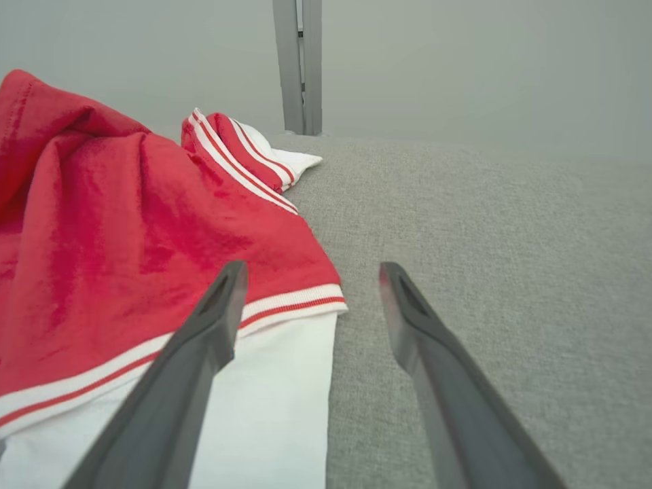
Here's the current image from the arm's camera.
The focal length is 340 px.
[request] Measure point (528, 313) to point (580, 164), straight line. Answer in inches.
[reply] 8.2 inches or so.
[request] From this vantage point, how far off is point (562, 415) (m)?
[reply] Estimated at 0.146 meters.
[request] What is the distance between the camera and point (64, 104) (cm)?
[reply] Maybe 20.2 centimeters.
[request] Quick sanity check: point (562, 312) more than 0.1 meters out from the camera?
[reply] yes
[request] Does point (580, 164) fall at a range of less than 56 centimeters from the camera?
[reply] yes
